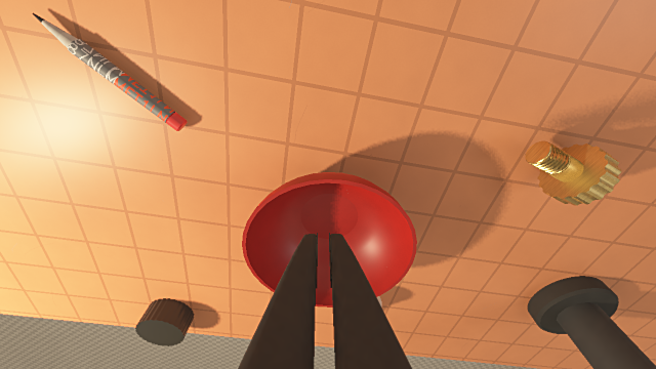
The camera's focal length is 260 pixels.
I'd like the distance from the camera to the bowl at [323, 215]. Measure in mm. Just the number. 263
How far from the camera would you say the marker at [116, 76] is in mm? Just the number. 190
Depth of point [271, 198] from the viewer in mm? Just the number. 193
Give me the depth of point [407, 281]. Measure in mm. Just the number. 318
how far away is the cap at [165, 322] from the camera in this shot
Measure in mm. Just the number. 315
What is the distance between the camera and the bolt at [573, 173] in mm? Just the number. 203
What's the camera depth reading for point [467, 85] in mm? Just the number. 202
